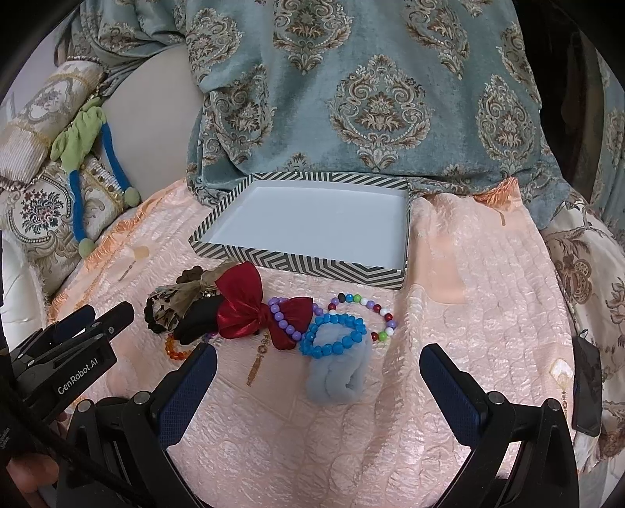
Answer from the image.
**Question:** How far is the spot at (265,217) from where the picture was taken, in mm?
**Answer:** 422mm

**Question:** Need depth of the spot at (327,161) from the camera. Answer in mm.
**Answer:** 458mm

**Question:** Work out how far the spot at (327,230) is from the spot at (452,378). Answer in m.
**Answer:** 0.322m

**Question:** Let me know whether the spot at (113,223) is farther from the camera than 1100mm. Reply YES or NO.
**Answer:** NO

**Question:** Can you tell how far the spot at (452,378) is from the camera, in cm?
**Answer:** 7.4cm

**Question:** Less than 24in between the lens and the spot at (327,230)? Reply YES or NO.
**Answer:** YES

